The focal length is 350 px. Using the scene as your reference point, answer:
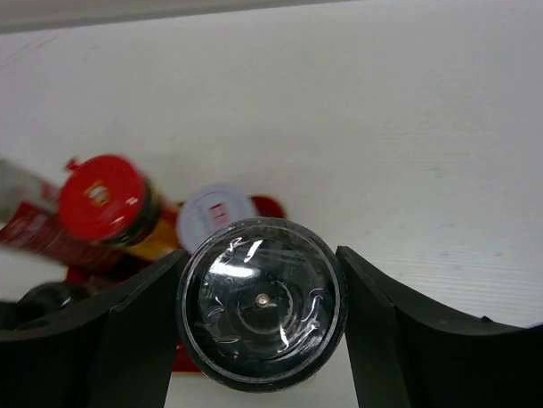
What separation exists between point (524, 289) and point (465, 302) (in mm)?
51

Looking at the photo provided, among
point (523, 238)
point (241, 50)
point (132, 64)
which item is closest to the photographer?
point (523, 238)

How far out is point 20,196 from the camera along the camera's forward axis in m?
0.24

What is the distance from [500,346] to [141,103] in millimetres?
480

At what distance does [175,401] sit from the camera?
316mm

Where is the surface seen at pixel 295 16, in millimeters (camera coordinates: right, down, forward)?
(31, -245, 459)

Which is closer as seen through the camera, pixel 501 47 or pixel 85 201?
pixel 85 201

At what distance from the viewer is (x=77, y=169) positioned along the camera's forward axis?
0.841ft

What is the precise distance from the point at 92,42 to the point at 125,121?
169 millimetres

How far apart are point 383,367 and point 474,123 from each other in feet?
1.15

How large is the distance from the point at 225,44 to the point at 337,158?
0.742 feet

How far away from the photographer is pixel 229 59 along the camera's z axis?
1.487 ft

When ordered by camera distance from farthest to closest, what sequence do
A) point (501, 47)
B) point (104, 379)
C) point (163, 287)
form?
point (501, 47) > point (163, 287) > point (104, 379)

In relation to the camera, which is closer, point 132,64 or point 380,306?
point 380,306

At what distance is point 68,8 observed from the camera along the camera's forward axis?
547 millimetres

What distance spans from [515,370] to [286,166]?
0.34 m

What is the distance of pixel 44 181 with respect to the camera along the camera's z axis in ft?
0.87

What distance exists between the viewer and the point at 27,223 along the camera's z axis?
24.2 centimetres

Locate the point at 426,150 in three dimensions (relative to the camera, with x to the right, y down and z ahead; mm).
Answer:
(159, -54, 357)

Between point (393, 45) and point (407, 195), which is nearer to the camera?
point (407, 195)

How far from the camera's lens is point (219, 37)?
471 millimetres

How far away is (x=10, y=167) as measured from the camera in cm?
23.9

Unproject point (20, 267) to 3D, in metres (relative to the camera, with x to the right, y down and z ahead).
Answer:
(-0.291, 0.074, 0.401)
